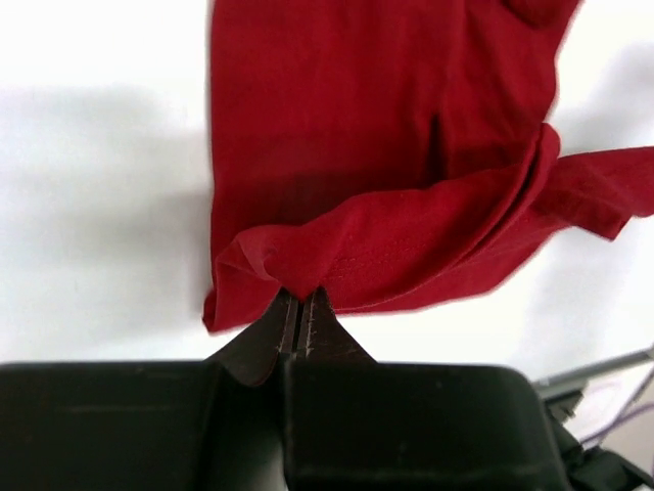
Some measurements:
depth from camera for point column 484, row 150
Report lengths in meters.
0.275 meters.
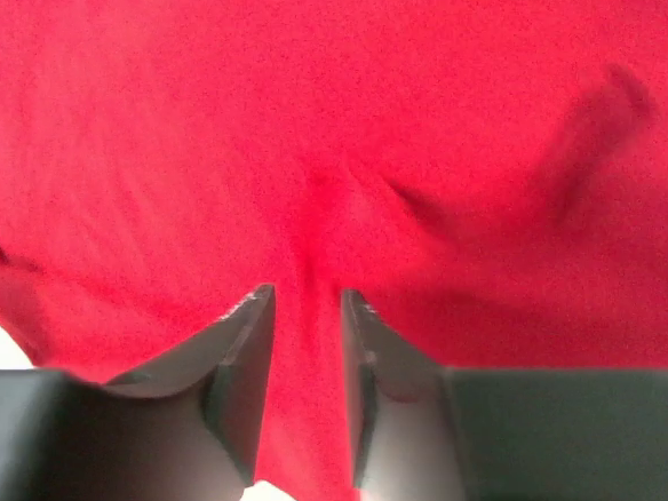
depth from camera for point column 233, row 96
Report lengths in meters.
0.241 meters.
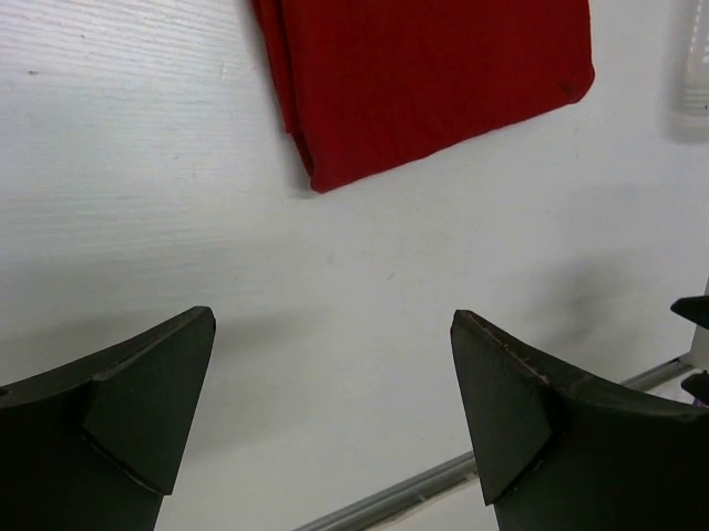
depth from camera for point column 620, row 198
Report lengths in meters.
0.447 meters.
